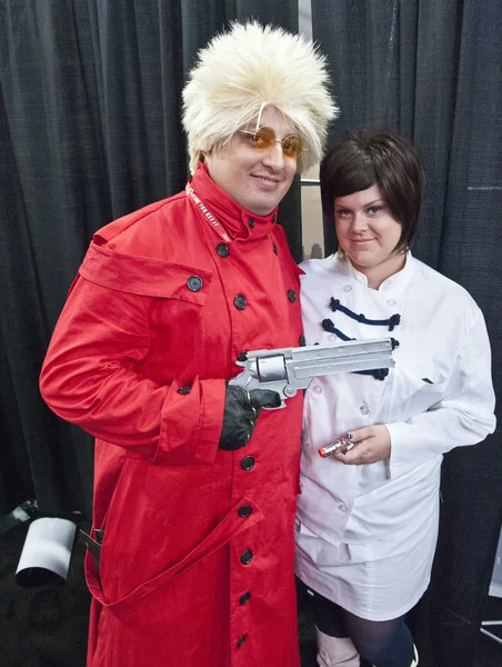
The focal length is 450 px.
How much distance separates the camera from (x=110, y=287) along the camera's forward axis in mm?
846

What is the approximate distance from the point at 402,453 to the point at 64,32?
1657 millimetres

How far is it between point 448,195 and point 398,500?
808 mm

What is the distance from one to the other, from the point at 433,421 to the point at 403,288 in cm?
31

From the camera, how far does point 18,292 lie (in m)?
1.90

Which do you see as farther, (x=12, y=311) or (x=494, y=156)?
(x=12, y=311)

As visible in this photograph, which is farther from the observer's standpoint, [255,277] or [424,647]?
[424,647]

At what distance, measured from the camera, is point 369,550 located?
42.0 inches

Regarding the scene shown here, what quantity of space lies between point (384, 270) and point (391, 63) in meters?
0.60

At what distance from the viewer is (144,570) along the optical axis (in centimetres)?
99

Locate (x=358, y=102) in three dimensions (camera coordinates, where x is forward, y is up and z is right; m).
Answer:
(1.28, 0.65, 0.30)

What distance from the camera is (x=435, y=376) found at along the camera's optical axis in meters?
1.01

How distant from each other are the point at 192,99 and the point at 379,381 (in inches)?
28.2

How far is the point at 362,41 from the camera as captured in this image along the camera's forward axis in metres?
1.25

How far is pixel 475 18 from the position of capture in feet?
3.57

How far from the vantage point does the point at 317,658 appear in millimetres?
1432

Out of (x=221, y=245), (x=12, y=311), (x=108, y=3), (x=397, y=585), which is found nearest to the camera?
(x=221, y=245)

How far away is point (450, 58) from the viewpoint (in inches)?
45.2

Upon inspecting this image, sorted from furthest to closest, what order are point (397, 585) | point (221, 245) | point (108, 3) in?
point (108, 3)
point (397, 585)
point (221, 245)

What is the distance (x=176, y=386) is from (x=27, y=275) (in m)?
1.34

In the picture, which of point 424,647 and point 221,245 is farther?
point 424,647

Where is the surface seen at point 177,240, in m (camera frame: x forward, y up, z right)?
(0.91, 0.19, -0.15)

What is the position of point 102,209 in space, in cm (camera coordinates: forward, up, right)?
(169, 46, -55)
